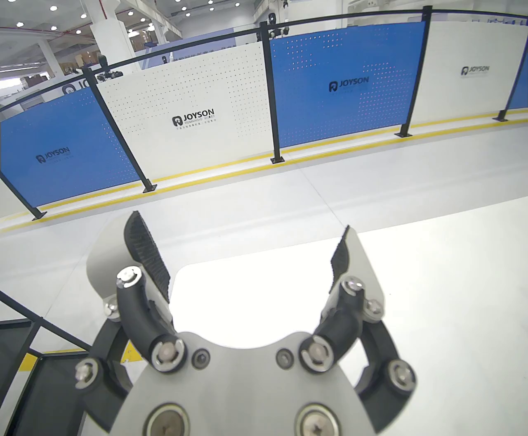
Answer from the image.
Input: What would you say the width of the blue-and-white perforated fence panels is? I need it in m. Just the number.
Output: 0.92
